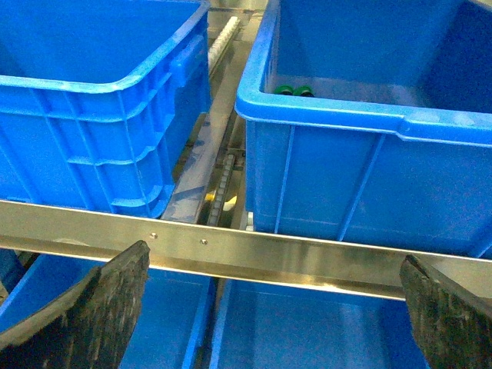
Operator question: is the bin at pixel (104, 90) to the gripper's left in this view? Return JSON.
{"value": true}

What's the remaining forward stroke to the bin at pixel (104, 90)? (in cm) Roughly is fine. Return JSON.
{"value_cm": 17}

